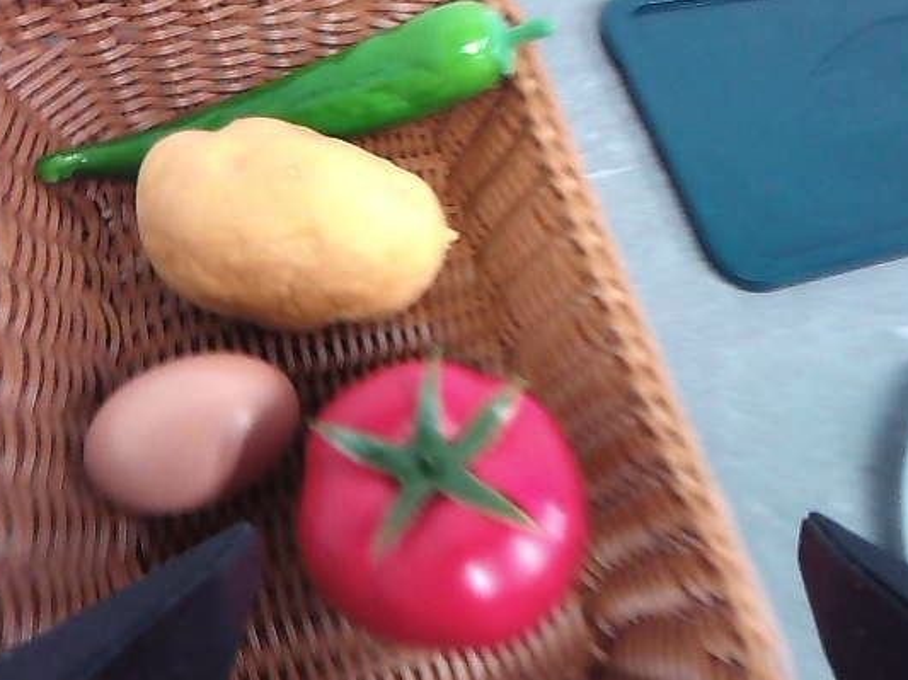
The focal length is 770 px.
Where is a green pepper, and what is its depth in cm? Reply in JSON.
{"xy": [317, 96], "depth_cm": 27.9}
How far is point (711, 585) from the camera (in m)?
0.214
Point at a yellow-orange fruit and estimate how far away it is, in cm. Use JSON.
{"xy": [285, 222], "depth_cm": 23.2}
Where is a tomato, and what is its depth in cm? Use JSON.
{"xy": [443, 503], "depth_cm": 19.6}
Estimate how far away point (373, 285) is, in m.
0.245
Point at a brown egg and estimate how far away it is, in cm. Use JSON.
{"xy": [188, 430], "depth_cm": 22.3}
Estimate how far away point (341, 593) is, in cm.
20.1
